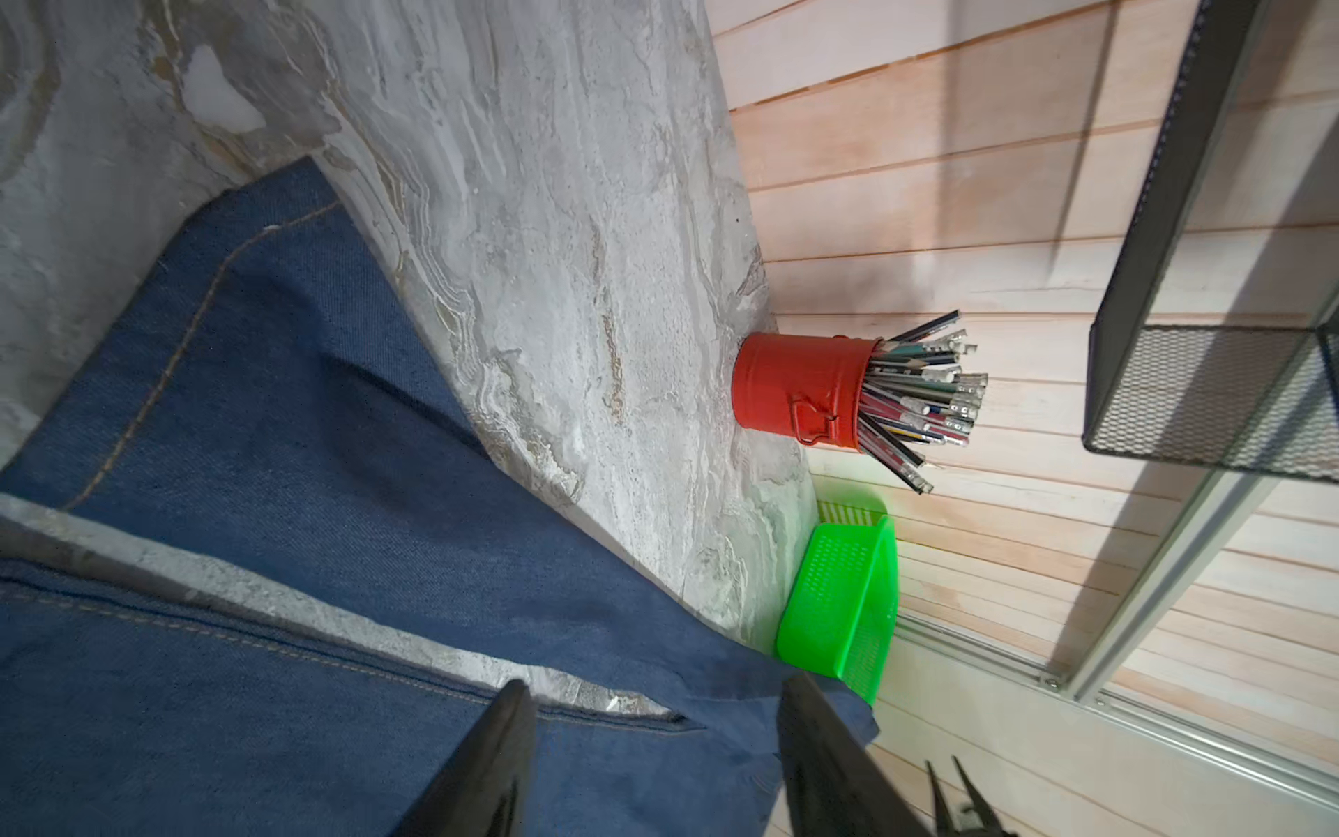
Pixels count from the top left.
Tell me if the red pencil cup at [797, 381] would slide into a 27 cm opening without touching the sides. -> yes
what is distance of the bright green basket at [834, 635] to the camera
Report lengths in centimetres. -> 60 cm
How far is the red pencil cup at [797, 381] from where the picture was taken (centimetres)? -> 40 cm
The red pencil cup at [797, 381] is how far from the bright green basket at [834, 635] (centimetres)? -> 36 cm
